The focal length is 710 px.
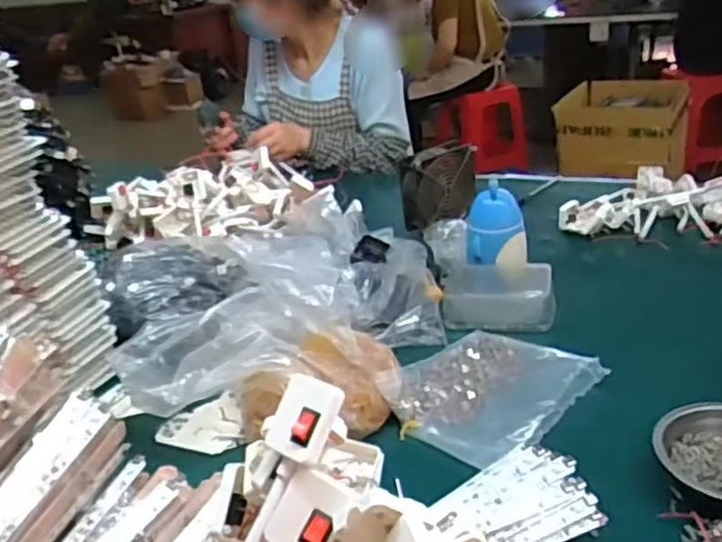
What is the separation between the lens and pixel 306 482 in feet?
1.324

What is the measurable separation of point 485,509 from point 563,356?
29.0cm

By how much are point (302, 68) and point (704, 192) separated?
82.8 centimetres

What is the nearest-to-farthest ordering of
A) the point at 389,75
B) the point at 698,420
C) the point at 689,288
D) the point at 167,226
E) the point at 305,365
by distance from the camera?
the point at 698,420 → the point at 305,365 → the point at 689,288 → the point at 167,226 → the point at 389,75

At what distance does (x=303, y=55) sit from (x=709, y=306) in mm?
955

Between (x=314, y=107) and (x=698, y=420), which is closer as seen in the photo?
(x=698, y=420)

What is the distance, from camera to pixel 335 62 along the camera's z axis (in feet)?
4.745

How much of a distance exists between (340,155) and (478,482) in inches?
39.58

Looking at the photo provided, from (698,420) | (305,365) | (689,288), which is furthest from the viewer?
(689,288)

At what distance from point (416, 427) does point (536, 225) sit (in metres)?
0.553

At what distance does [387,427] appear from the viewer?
733mm

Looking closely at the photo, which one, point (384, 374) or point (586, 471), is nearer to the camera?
point (586, 471)

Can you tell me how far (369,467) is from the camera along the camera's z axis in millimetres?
467

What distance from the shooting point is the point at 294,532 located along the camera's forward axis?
0.399 m

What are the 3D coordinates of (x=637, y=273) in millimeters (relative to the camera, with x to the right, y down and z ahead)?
(401, 3, 1024)

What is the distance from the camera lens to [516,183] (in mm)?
1261

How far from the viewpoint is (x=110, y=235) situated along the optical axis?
1121mm

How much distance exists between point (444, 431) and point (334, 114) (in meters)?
0.922

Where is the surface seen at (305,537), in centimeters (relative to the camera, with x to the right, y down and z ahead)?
(-3.1, 14.9, 39.5)

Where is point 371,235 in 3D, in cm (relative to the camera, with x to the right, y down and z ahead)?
(1.6, -5.6, 110.8)

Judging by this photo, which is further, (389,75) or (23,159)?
(389,75)

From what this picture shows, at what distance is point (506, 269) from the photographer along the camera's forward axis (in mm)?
955

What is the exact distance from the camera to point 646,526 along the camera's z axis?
1.930 feet
